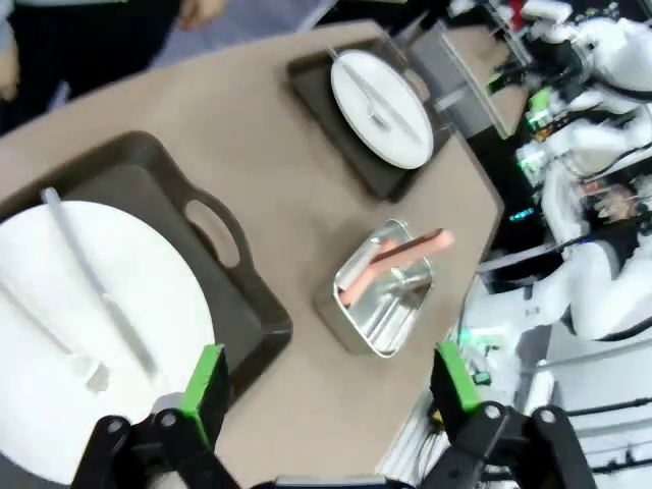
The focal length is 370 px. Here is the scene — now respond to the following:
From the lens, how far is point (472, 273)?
0.718 metres

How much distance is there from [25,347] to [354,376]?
1.250 feet

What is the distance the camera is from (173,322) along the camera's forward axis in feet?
1.079

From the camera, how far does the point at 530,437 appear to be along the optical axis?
0.086 meters

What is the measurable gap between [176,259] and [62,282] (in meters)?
0.116

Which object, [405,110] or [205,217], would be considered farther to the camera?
[405,110]

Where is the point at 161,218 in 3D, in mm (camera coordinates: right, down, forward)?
(-173, -33, 364)

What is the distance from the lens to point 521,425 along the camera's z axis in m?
0.090

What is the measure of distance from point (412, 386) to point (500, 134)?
4.950ft

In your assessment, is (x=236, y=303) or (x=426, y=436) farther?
(x=426, y=436)

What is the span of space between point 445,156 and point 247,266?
0.597 meters

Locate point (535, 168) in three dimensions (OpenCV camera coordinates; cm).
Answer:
(108.4, -42.0, 166.5)

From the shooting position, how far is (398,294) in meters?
0.552

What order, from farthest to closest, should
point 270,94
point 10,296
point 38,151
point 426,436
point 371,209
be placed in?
1. point 426,436
2. point 371,209
3. point 270,94
4. point 38,151
5. point 10,296

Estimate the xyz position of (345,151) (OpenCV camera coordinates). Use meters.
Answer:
(0.033, -0.156, 0.569)

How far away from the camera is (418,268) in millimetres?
547

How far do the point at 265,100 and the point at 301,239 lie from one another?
217mm

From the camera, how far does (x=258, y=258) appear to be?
42.6 centimetres

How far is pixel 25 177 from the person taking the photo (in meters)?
0.278

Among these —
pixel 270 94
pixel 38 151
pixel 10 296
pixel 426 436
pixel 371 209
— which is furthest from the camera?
pixel 426 436

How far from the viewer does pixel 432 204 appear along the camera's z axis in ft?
2.287

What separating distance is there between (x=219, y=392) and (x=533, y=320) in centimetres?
87.2
